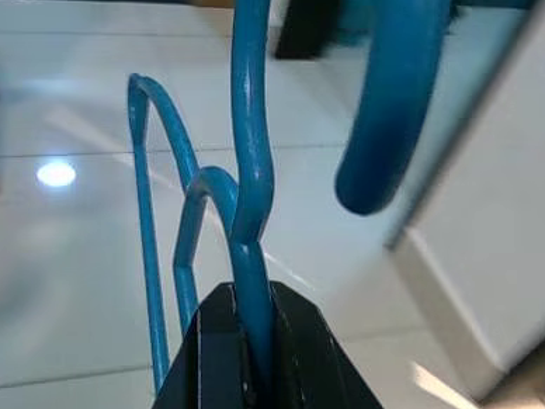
**Of the spot at 426,364 and the spot at 235,243, is the latter farther from the camera? (Y/N)**
N

**Depth of the spot at 509,100 from the viewer, in centimetres?**
93.5cm

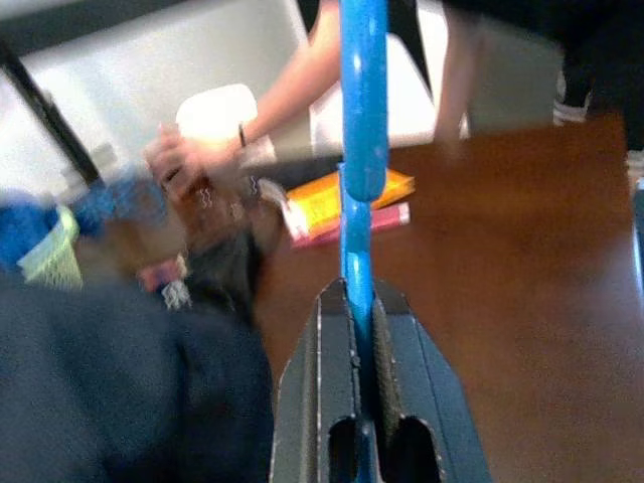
**Of the spot at 368,392 and the spot at 23,227, is the latter farther from the camera? (Y/N)**
Y

**Depth of the spot at 361,281 from the viewer, in centimetres?**
8.9cm

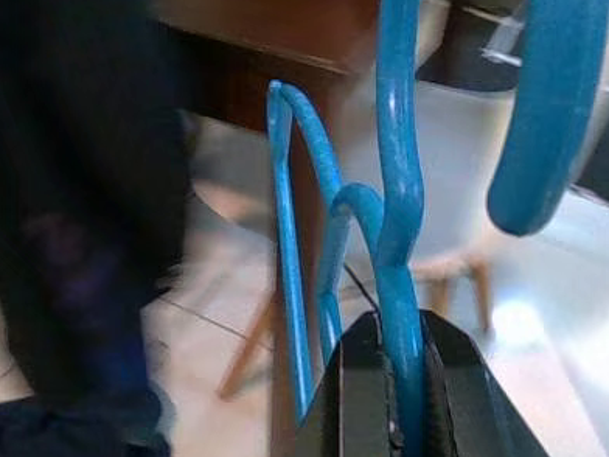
**Of the spot at 553,334 and the spot at 544,176, is the latter farther from the camera? (Y/N)**
N

**Depth of the spot at 440,381 from the viewer, in centimetres?**
7.9cm

